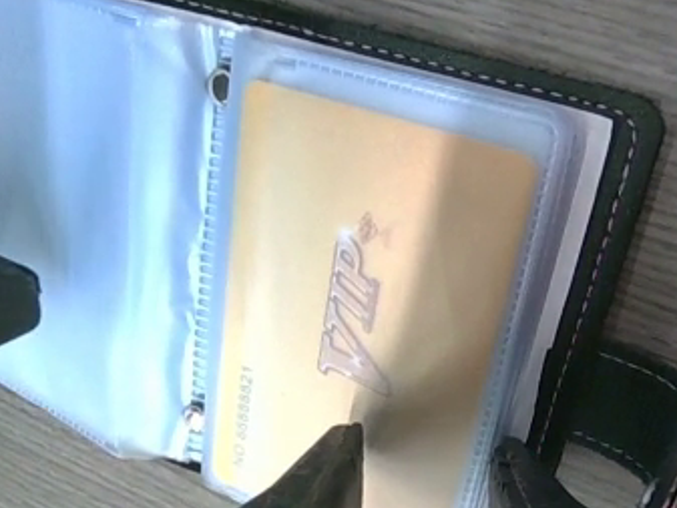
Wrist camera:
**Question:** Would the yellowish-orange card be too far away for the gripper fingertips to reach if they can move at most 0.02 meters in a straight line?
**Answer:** yes

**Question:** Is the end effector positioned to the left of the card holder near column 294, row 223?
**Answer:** no

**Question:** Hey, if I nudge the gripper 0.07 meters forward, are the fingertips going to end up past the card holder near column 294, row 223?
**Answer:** yes

